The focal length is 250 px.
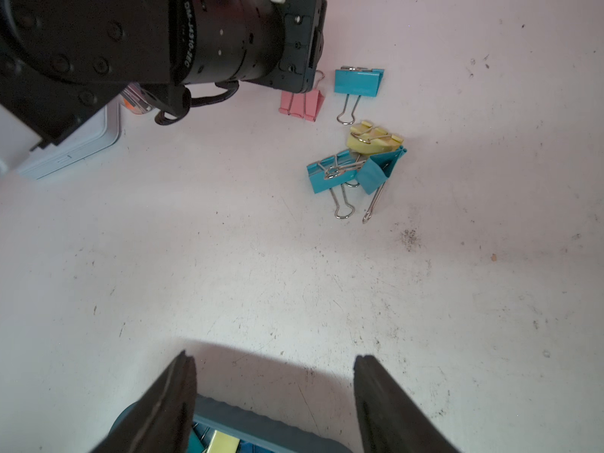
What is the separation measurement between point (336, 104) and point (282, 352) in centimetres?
27.7

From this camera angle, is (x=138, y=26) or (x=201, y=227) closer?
(x=138, y=26)

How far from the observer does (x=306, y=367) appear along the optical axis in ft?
0.834

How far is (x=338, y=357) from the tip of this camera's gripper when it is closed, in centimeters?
17.6

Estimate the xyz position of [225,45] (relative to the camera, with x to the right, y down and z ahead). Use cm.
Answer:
(-5.4, -11.7, 17.2)

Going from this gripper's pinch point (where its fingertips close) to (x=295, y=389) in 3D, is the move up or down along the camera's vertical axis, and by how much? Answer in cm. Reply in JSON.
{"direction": "down", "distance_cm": 9.9}

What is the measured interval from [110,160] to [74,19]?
1.166ft

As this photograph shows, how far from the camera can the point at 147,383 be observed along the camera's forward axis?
0.278 meters

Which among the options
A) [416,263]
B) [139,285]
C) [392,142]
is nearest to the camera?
[416,263]

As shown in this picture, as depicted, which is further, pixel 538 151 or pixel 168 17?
pixel 538 151

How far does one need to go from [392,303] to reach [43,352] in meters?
0.450

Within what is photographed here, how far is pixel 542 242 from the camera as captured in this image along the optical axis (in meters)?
0.247

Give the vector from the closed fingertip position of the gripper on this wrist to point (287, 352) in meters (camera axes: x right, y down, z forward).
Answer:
(-0.008, 0.070, 0.166)

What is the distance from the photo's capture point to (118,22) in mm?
104

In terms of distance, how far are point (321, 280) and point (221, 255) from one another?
0.404 feet

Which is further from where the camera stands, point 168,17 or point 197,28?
point 197,28

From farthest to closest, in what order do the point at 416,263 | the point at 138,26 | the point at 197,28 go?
the point at 416,263
the point at 197,28
the point at 138,26

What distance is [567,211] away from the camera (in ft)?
0.819

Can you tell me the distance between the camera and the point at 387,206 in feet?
0.917

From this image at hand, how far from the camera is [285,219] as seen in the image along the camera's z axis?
29.7 cm

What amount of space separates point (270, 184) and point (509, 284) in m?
0.253

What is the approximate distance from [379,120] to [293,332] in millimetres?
243

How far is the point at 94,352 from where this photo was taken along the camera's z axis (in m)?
0.299

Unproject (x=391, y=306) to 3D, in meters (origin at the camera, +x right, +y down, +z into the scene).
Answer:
(0.085, 0.072, 0.255)

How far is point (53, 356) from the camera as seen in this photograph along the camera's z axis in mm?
308

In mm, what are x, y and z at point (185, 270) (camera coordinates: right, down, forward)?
(-145, 51, 304)

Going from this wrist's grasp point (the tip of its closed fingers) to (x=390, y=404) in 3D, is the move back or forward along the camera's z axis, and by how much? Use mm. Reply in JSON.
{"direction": "back", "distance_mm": 24}
